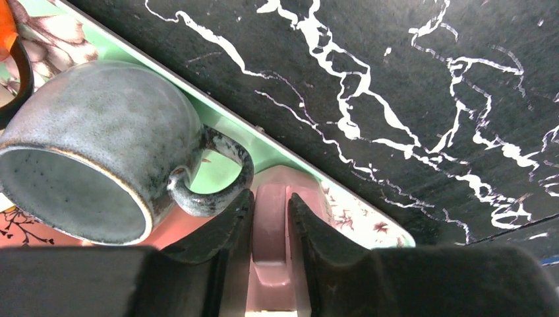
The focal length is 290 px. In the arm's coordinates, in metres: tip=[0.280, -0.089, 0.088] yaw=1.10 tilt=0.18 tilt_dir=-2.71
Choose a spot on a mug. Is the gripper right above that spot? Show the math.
Mug: at (105, 139)
Spot straight below the gripper: (269, 195)
Error right in the picture ≈ -0.074 m
Error up in the picture ≈ 0.034 m
Picture right, in the arm's axes = (cos(yaw), sin(yaw)) = (cos(1.10), sin(1.10)) = (0.454, 0.891)
Picture up, in the arm's axes = (-sin(yaw), cos(yaw)) = (-0.891, 0.454)
Move = error right · picture right + error up · picture up = -0.074 · (0.454, 0.891) + 0.034 · (-0.891, 0.454) = (-0.064, -0.050) m
Target = tip + move = (0.280, -0.089) + (-0.064, -0.050) = (0.216, -0.139) m
Distance to move = √((-0.064)² + (-0.050)²) = 0.081 m
Lined up (within 0.02 m)? 0.081 ≥ 0.02, so no
